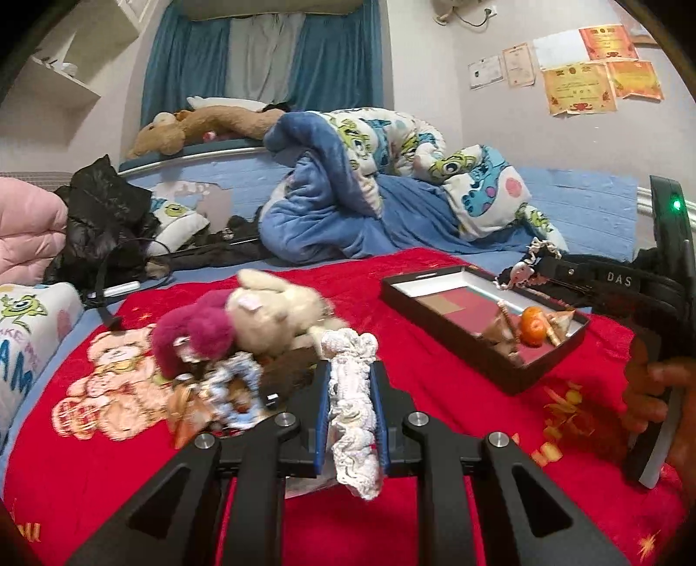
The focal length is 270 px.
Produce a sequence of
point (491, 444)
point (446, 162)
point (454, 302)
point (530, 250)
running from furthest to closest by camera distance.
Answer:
point (446, 162)
point (454, 302)
point (530, 250)
point (491, 444)

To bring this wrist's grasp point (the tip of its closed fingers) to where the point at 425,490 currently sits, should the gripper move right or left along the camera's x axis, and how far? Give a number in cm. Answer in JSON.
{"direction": "right", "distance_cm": 1.9}

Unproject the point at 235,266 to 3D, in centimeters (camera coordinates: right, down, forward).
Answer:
(-37.7, -10.5, 83.3)

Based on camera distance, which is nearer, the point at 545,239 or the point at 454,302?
the point at 454,302

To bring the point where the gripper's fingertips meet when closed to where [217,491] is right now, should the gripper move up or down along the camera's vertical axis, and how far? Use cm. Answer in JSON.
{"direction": "down", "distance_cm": 1.8}

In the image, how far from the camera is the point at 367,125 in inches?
33.48

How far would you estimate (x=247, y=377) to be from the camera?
214 millimetres

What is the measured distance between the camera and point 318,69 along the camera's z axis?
4.669ft

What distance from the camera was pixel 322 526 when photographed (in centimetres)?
12.2

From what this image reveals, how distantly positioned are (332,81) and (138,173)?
1511 millimetres

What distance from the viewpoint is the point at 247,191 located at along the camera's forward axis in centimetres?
112.5

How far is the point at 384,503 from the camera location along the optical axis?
5.50 inches

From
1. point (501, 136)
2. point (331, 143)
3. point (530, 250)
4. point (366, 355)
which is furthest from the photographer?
point (501, 136)

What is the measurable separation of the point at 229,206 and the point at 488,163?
45.79 inches

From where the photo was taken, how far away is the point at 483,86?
100.9 centimetres

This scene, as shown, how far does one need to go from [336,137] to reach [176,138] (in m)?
0.762

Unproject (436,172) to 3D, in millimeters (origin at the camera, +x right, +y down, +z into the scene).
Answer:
(367, -526, 986)

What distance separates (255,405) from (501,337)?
0.280 m

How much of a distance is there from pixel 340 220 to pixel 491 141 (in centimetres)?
103.5

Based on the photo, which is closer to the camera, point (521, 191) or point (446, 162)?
point (521, 191)

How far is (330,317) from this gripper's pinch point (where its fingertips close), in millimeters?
190

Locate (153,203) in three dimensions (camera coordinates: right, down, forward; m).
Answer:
(-0.901, -0.434, 0.933)

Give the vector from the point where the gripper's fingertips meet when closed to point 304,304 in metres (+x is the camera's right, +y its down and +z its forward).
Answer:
(-0.045, -0.028, 0.139)

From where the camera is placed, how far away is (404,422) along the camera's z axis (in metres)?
0.075

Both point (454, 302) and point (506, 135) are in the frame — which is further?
point (506, 135)

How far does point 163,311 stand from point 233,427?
37.4 cm

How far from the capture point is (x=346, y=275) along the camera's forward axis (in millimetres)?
631
